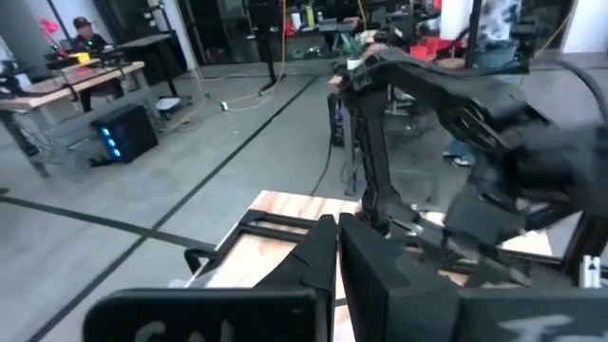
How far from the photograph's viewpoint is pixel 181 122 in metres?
4.042

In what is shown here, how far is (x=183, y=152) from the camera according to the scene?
326.0 centimetres

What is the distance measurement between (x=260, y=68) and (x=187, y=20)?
4.517 ft

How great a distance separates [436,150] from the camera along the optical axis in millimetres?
2501

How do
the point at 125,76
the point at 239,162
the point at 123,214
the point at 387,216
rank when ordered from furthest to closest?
the point at 125,76 → the point at 239,162 → the point at 123,214 → the point at 387,216

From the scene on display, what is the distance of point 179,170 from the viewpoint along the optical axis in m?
2.950

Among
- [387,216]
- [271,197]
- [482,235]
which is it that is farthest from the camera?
[271,197]

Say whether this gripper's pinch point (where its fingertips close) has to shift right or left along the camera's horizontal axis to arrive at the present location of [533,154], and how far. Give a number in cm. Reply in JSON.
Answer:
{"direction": "right", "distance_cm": 20.9}

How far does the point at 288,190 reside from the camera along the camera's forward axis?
241.0cm

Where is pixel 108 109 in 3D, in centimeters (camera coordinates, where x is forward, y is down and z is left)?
(317.5, -67.2, 206.2)

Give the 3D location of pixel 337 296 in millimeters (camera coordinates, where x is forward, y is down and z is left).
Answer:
(641, 256, -65)

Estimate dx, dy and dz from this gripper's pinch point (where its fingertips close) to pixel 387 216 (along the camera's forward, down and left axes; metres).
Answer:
(0.515, 0.066, -0.153)

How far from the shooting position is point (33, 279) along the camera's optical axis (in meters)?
2.041

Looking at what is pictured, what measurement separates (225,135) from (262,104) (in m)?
0.897

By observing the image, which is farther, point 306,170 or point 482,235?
point 306,170

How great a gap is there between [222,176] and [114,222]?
91.8 cm

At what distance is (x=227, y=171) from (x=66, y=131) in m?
1.747

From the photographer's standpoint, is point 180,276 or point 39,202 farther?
point 39,202

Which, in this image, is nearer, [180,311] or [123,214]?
[180,311]

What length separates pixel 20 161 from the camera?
12.184 ft

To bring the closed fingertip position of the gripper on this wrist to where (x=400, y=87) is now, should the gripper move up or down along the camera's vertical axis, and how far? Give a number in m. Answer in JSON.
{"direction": "up", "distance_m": 0.143}

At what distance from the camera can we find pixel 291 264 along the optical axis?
68mm

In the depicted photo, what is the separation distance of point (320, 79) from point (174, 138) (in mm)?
2327

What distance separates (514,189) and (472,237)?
0.212 feet

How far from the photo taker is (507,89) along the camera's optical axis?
1.101 ft

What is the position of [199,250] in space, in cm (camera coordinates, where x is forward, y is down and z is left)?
(76.7, 19.0, 26.7)

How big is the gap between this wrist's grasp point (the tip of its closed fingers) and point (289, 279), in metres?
0.050
